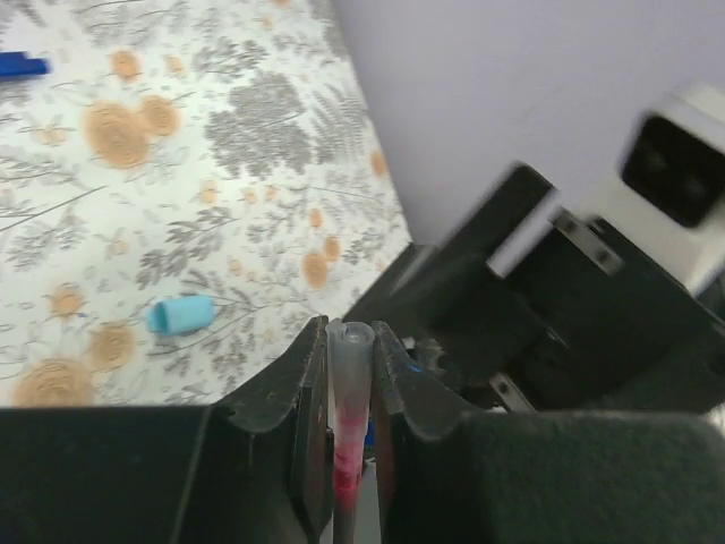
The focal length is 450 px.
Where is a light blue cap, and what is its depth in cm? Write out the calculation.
Location: (187, 314)
Opposite edges: (148, 321), (213, 310)
Size in pixels = sqrt((213 - 148)**2 + (321 - 310)**2) = 66 px
Real size ~ 4.4 cm
Distance from the camera = focal length * real size / size in pixels = 450 * 4.4 / 66 = 30.0 cm
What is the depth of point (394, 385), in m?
0.089
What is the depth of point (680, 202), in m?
0.176
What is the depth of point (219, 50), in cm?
38.9
